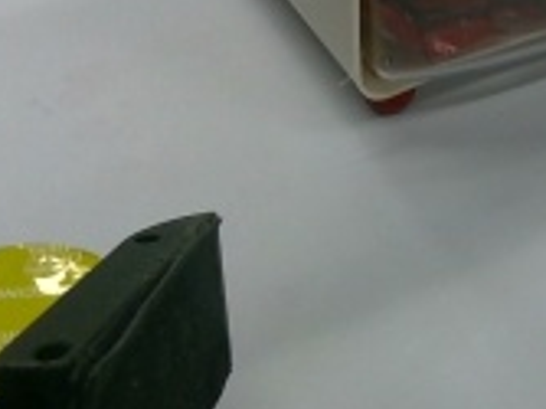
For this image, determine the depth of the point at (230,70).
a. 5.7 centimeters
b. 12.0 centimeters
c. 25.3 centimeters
c
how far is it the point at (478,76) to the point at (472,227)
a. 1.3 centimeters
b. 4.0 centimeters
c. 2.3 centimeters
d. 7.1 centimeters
d
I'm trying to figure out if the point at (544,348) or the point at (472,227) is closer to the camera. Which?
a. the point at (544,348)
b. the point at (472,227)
a
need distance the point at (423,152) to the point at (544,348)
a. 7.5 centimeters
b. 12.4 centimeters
a
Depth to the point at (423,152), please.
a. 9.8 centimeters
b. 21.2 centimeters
b
